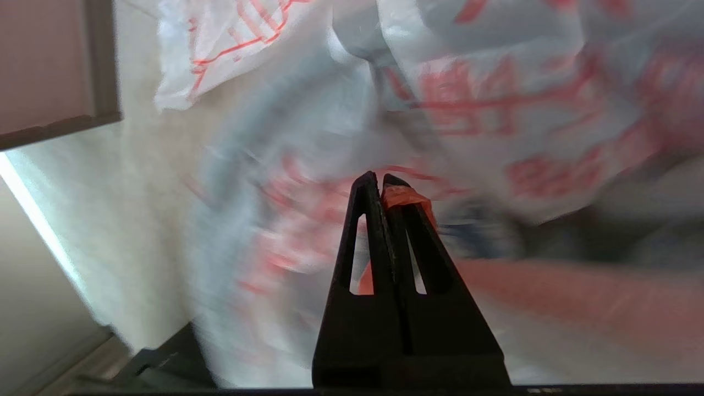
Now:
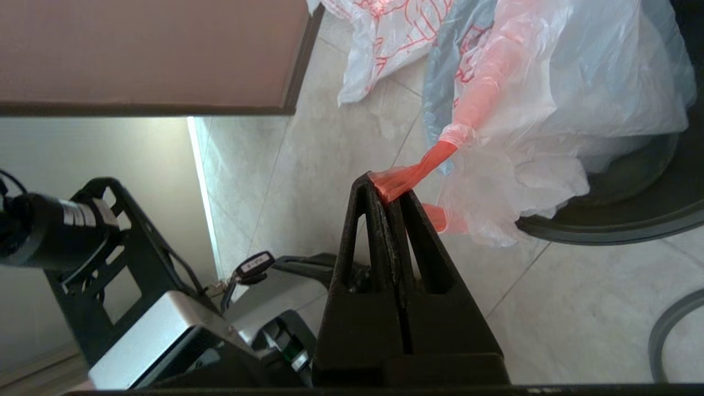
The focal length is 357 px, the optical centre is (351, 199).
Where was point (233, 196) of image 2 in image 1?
[81, 228]
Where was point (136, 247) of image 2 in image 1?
out of view
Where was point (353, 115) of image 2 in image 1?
[203, 121]
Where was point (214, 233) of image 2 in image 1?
[76, 270]
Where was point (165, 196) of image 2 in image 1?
out of view
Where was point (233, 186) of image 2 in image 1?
[76, 215]
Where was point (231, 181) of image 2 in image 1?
[71, 209]
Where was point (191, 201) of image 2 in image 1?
[28, 235]
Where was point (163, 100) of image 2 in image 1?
out of view
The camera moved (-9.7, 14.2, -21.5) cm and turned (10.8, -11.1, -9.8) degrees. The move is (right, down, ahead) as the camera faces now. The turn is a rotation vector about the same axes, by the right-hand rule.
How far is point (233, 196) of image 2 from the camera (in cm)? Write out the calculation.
In image 1: (81, 228)
Lens distortion: small
Corrected for the turn = (81, 228) rotated by (-10.8, 11.1, 9.8) degrees = (166, 253)
Disparity in x = 166 - 233 = -67 px
Pixels from centre = 166 - 351 = -185 px
Depth = (focal length * move right - pixels from centre * move ahead) / disparity = (357 * (-9.7) - (-185) * (-21.5)) / (-67) = (-3462.9 - 3977.5) / (-67) = -7440.4 / (-67) = 111.1 cm
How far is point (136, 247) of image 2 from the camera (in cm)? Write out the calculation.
In image 1: out of view, so can't triangulate
Estimated depth ~ 46.1 cm
